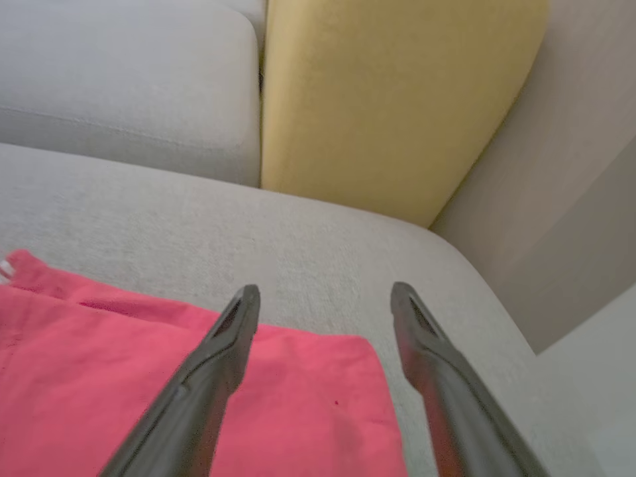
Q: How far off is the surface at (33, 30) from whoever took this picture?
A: approximately 560 mm
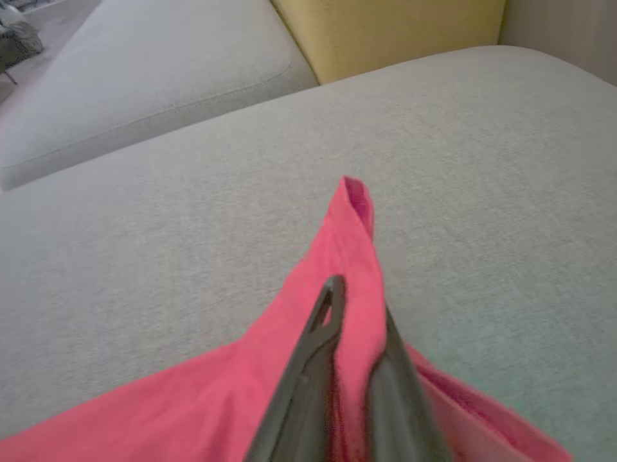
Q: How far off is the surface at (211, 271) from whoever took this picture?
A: approximately 221 mm
